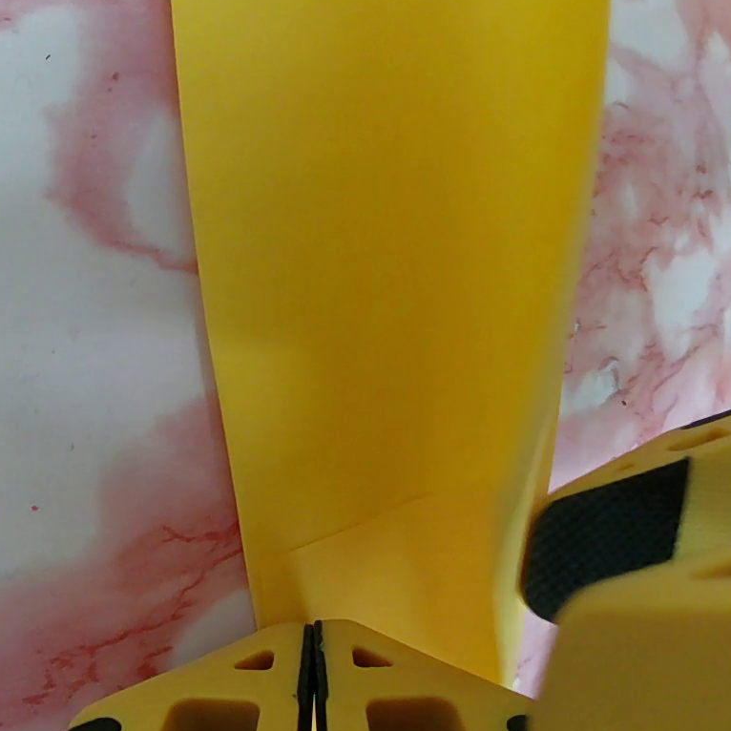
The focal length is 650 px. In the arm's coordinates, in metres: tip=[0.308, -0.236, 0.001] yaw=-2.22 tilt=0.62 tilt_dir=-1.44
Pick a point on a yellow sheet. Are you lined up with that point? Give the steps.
Yellow sheet: pixel (391, 56)
Going straight down, the gripper lands at: (273, 624)
Error right in the picture ≈ 0.018 m
Error up in the picture ≈ 0.086 m
Picture right, in the arm's axes = (cos(yaw), sin(yaw)) = (cos(-2.22), sin(-2.22)) = (-0.605, -0.797)
Picture up, in the arm's axes = (-sin(yaw), cos(yaw)) = (0.797, -0.605)
Move = error right · picture right + error up · picture up = 0.018 · (-0.605, -0.797) + 0.086 · (0.797, -0.605) = (0.058, -0.066) m
Goal = tip + move = (0.308, -0.236) + (0.058, -0.066) = (0.366, -0.302) m
Distance to move = √(0.058² + (-0.066)²) = 0.088 m
Lined up (within 0.02 m)? 0.088 ≥ 0.02, so no
